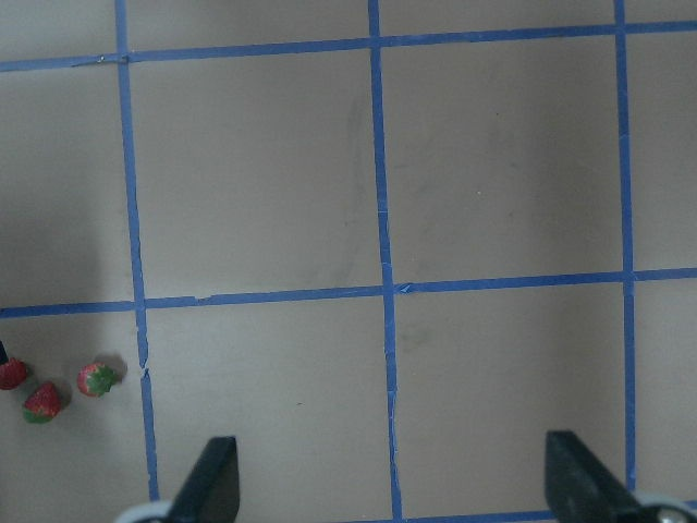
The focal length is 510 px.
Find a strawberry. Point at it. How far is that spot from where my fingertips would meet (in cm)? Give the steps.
Where the fingertips would meet: at (388, 445), depth ≈ 16.0 cm
Strawberry: at (41, 405), depth ≈ 47.3 cm
Ahead = object depth − fingertip depth = 47.3 − 16.0 = 31.3 cm
Right of the fingertips ≈ -30.1 cm
Down from the fingertips ≈ 7.6 cm
Straight-line distance = √(ahead² + right² + down²) = √(31.3² + (-30.1)² + 7.6²) = 44.1 cm
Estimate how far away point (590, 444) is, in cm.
50.1
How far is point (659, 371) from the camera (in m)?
0.50
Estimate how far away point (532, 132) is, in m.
0.48
